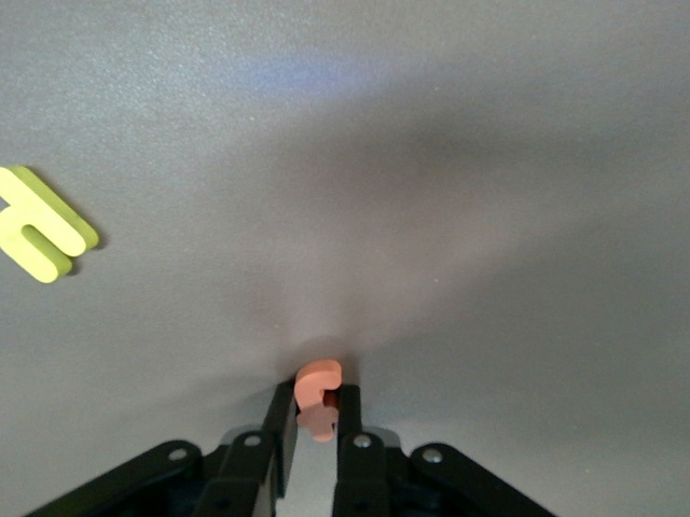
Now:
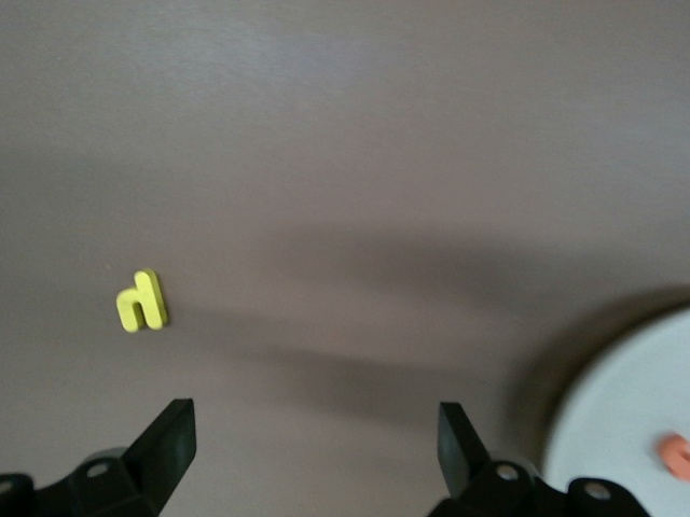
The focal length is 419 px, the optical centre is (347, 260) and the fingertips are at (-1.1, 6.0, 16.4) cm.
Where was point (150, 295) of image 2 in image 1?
[42, 208]
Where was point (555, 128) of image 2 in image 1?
out of view
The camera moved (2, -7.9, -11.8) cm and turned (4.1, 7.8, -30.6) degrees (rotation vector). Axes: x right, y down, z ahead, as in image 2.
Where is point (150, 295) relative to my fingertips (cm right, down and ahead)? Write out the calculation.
Match in image 1: (42, 208)
Lens distortion: small
With the camera's turn undone = (42, 208) rotated by (-4.1, -7.8, 30.6) degrees = (26, 57)
Disparity in y = 57 − 295 = -238 px
Pixels from centre = 57 − 260 = -203 px
Depth = (focal length × move down − pixels from centre × move ahead) ÷ disparity = (419 × (-7.9) − (-203) × (-11.8)) ÷ (-238) = (-3310.1 − 2395.4) ÷ (-238) = -5705.5 ÷ (-238) = 24.0 cm
Right of the camera ≈ -11.4 cm
Down from the camera ≈ 2.1 cm
Offset = (right, down, depth) − fingertips = (-11.4, 2.1, 24.0) − (-1.1, 6.0, 16.4) = (-10.3, -3.9, 7.6) cm
Between the fingers? no
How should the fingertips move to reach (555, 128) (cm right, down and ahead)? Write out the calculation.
Match in image 1: out of view, so can't triangulate
Depth ≈ 21.0 cm
Right of the camera ≈ 10.6 cm
Down from the camera ≈ -6.7 cm
Offset = (right, down, depth) − fingertips = (10.6, -6.7, 21.0) − (-1.1, 6.0, 16.4) = (11.7, -12.7, 4.6) cm
Between the fingers? no
